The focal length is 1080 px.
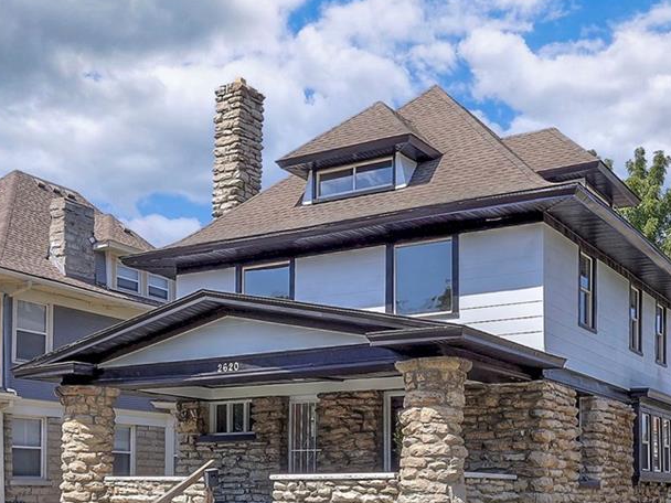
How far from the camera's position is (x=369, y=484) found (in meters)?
16.1

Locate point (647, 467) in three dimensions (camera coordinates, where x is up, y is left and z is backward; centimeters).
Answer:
(-458, -662, -2260)

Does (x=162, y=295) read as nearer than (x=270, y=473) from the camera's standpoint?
No

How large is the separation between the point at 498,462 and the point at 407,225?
14.0ft

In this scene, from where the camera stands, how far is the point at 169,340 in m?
18.8

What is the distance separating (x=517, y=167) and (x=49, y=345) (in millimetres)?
13459

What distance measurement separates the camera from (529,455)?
17.3m

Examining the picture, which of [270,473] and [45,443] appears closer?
[270,473]

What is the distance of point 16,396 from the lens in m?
24.8

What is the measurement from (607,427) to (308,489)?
6572 mm

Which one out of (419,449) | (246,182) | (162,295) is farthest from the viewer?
(162,295)

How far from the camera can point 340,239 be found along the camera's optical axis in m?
19.3

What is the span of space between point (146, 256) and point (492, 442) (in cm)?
821

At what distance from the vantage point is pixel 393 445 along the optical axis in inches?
773

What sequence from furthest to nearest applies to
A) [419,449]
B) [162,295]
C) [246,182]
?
[162,295] > [246,182] > [419,449]

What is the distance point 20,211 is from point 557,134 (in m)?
14.2

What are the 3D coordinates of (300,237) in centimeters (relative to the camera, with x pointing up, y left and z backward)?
(25, 63, -1948)

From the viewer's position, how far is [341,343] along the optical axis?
658 inches

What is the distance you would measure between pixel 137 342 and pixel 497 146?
7.37 metres

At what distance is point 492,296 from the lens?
58.4 feet

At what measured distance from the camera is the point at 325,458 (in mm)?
19989

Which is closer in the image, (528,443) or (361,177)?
(528,443)

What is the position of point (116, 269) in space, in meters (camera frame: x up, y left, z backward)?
(-0.50, 5.90, -29.20)
